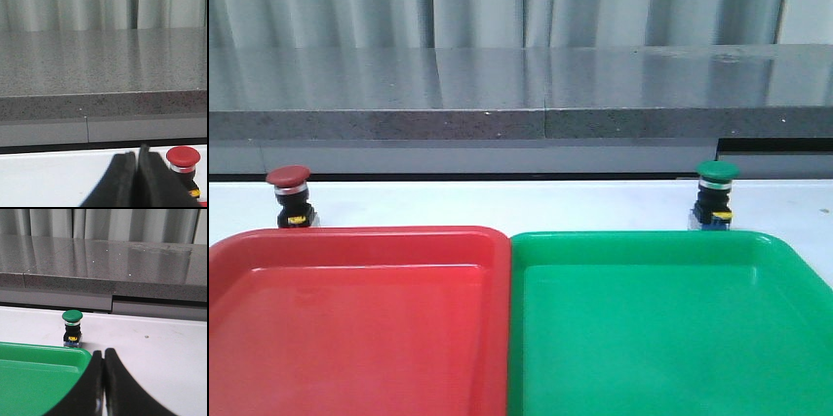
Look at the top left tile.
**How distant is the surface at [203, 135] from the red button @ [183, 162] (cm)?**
The surface at [203, 135] lies at a distance from the red button @ [183, 162] of about 21.1cm.

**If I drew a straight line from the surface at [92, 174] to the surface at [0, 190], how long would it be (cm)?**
distance from the surface at [92, 174] to the surface at [0, 190] is roughly 12.4cm

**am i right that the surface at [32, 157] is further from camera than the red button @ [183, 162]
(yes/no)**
yes

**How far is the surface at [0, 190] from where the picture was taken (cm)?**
Seen from the camera, the surface at [0, 190] lies at a depth of 49.4cm.

